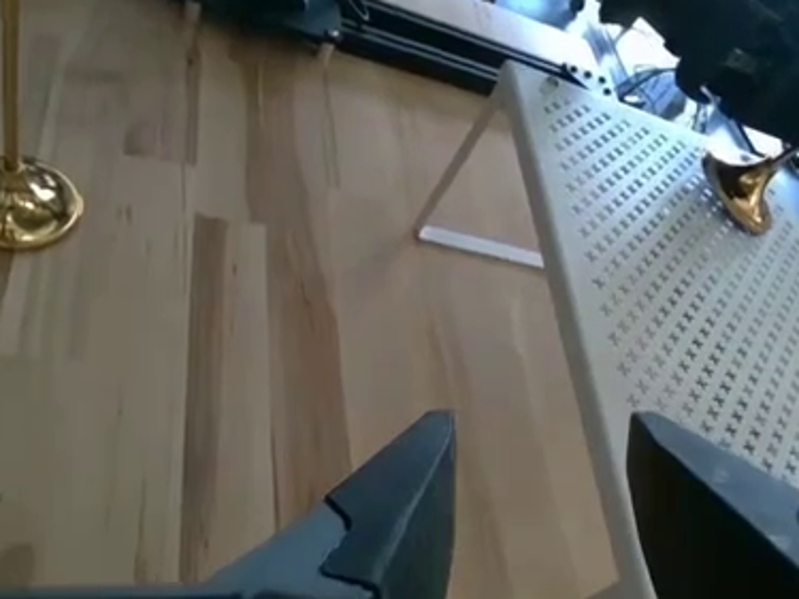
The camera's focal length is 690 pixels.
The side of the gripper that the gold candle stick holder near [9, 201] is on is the left.
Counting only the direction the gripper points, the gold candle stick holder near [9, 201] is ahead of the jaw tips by 273mm.
